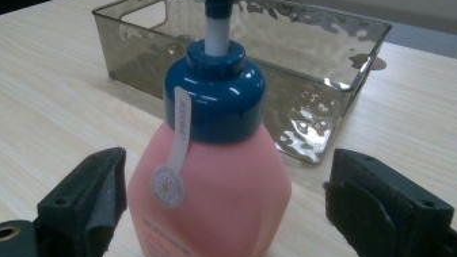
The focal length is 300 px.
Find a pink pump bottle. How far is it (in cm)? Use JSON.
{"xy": [210, 184], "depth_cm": 11.1}
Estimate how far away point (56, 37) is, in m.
0.439
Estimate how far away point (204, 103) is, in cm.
9.7
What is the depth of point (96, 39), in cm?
43.2
